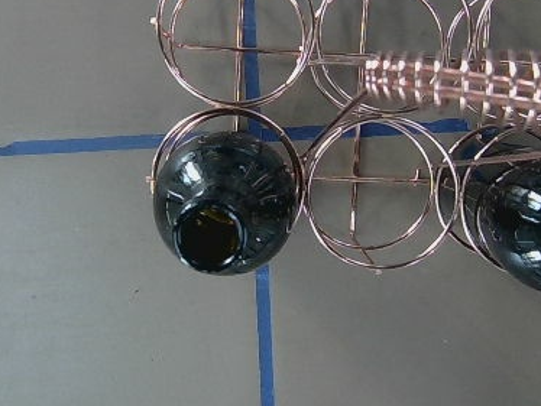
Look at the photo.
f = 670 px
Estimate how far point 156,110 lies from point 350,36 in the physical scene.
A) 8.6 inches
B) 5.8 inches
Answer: B
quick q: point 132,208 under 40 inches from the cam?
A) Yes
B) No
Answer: A
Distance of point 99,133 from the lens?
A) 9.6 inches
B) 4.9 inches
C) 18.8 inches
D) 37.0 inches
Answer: C
